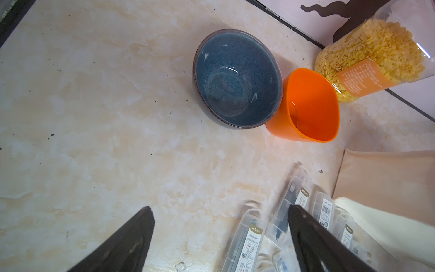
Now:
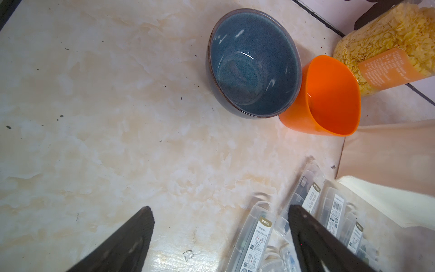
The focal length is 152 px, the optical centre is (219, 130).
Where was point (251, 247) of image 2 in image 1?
[243, 255]
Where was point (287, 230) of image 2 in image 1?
[280, 235]
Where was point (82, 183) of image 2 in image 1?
[72, 200]
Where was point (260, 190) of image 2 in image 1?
[250, 198]
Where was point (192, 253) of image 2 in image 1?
[184, 266]
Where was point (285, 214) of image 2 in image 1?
[276, 220]
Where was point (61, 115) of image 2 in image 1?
[52, 134]
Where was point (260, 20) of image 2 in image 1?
[242, 38]
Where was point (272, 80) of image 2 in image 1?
[257, 92]
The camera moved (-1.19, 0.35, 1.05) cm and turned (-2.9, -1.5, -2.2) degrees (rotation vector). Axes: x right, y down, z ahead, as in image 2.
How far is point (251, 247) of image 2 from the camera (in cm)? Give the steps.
Same point in image 1: (243, 255)
Lens distortion: small, but non-square pixels can throw off triangulation
Depth by eye ~ 21.6 cm
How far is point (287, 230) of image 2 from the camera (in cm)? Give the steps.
Same point in image 1: (280, 235)
Lens distortion: small, but non-square pixels can throw off triangulation
Depth by eye ~ 24.6 cm
